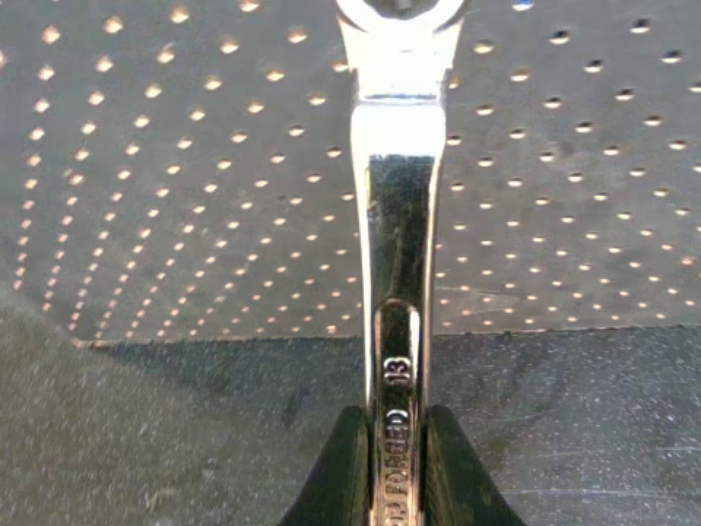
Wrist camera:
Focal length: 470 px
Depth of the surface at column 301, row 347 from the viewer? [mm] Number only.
342

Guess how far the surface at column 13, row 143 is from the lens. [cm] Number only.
22.9

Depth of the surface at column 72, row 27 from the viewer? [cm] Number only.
18.1

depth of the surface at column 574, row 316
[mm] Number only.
289

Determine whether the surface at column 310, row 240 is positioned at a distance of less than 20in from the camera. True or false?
true

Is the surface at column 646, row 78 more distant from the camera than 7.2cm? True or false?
true

